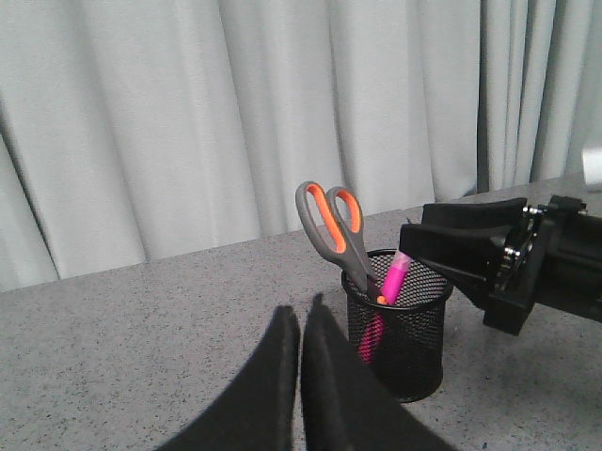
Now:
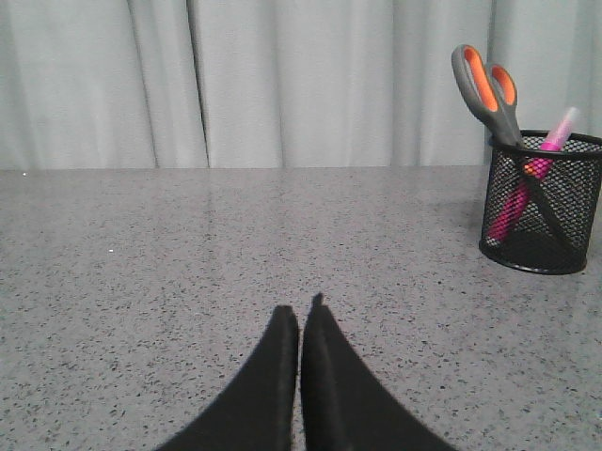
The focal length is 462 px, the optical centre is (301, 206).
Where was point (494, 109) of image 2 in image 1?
[342, 249]
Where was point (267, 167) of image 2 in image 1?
[128, 265]
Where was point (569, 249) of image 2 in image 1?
[425, 374]
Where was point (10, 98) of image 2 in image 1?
out of view
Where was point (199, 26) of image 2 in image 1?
[15, 137]
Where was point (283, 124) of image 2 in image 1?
[139, 214]
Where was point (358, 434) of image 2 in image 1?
on the gripper
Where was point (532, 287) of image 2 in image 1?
hidden
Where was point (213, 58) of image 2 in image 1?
[39, 168]
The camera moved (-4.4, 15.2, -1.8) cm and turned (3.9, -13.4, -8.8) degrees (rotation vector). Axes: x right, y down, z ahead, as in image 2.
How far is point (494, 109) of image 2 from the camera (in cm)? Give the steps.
Same point in image 1: (342, 249)
Lens distortion: small
Without the rotation = (342, 249) rotated by (-3.9, 13.4, 8.8) degrees = (446, 299)
Parallax in y = 299 - 109 = 190 px
Pixels from centre = 299 - 206 = 93 px
Depth = (focal length × move down - pixels from centre × move ahead) / parallax = (462 × 15.2 - 93 × (-1.8)) / 190 = (7022.4 - (-167.4)) / 190 = 7189.8 / 190 = 37.8 cm
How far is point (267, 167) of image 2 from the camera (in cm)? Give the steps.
Same point in image 1: (128, 265)
Lens distortion: small
Without the rotation = (128, 265) rotated by (-3.9, 13.4, 8.8) degrees = (233, 275)
Parallax in y = 275 - 167 = 108 px
Pixels from centre = 275 - 206 = 69 px
Depth = (focal length × move down - pixels from centre × move ahead) / parallax = (462 × 15.2 - 69 × (-1.8)) / 108 = (7022.4 - (-124.2)) / 108 = 7146.6 / 108 = 66.2 cm
